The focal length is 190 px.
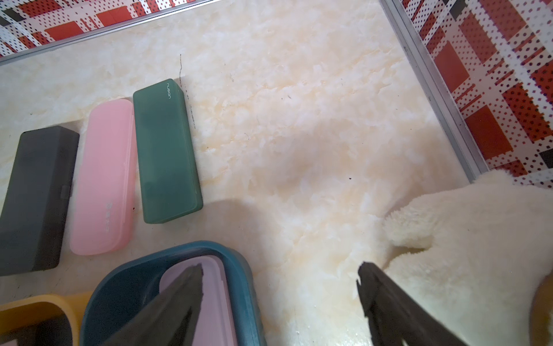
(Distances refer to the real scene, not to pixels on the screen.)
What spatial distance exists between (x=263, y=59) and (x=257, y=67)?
0.060 feet

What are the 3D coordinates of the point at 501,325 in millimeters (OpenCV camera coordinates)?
(140, 91, 121)

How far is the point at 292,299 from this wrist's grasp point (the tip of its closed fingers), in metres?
0.168

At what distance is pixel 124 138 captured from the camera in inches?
11.95

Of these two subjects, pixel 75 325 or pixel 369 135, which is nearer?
pixel 75 325

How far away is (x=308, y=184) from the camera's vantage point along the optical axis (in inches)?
10.60

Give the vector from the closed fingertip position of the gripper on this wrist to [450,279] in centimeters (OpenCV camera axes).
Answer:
(12.3, 2.5, 4.9)

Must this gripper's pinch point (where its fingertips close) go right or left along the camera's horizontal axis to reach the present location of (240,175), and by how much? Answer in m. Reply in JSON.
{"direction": "left", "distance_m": 0.059}

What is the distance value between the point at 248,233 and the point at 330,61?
284mm

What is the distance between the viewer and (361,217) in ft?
0.824

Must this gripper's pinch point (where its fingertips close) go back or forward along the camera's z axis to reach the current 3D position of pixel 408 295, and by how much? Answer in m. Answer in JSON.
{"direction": "back", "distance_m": 0.019}

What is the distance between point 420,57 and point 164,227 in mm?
469

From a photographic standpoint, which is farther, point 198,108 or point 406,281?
point 198,108

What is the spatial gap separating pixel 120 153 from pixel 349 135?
347 millimetres

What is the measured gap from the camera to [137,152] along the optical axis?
1.019ft

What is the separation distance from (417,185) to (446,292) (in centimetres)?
14.3

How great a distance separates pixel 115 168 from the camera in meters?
0.290

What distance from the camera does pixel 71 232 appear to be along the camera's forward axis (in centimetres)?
26.9

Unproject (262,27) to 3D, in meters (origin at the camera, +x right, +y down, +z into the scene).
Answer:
(-0.027, -0.245, 0.356)

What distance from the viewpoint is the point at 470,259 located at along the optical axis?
14.1cm

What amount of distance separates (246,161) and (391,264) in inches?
8.49

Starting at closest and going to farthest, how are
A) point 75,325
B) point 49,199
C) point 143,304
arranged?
point 75,325 < point 143,304 < point 49,199

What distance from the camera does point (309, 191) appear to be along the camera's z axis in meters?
0.266

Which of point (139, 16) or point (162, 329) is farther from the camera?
point (139, 16)

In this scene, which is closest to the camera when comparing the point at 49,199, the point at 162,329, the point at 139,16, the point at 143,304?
the point at 162,329

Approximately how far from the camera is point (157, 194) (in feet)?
0.867

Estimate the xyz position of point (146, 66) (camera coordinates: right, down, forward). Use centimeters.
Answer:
(-24.3, -17.9, 35.8)
